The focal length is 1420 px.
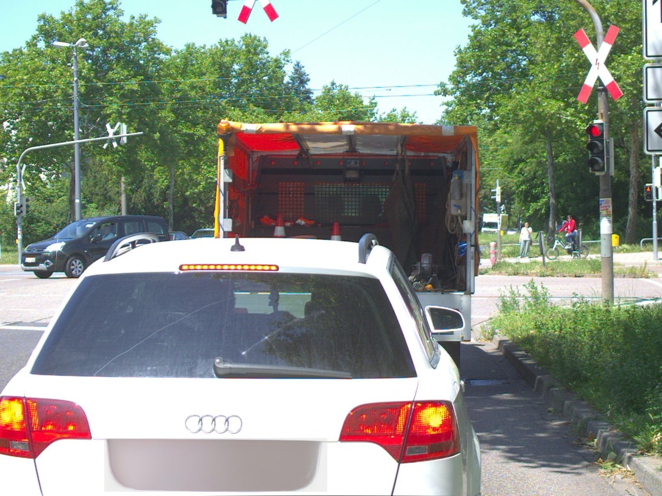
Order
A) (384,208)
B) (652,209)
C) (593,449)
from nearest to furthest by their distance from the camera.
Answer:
(593,449) < (384,208) < (652,209)

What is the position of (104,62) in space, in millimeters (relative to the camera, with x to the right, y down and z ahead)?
(-12696, -10309, 79110)

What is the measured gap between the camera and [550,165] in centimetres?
7694

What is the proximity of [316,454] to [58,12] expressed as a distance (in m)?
76.6

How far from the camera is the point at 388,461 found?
4558mm

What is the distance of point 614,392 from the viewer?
11061mm

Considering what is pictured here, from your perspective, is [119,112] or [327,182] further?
[119,112]

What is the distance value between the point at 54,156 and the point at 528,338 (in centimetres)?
5995

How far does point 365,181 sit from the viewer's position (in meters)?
14.8

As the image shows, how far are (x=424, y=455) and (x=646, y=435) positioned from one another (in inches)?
196

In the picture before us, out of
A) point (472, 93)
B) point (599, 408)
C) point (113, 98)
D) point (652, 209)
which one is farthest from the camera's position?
point (113, 98)

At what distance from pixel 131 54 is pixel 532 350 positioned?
63.9m

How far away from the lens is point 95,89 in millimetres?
74392

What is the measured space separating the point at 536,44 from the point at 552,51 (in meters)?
6.54

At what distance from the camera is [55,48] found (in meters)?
77.5

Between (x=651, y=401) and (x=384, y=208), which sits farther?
(x=384, y=208)

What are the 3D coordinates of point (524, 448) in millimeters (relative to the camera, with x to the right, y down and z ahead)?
(1321, 1363, 9725)

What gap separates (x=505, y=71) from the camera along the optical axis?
2709 inches

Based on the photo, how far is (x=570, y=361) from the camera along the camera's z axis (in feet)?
45.1

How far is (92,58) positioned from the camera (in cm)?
7570

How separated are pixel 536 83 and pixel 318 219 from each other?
157 feet

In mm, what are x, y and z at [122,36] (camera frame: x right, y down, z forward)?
(-11384, -11522, 77360)

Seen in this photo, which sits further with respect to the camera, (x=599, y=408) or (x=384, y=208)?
(x=384, y=208)
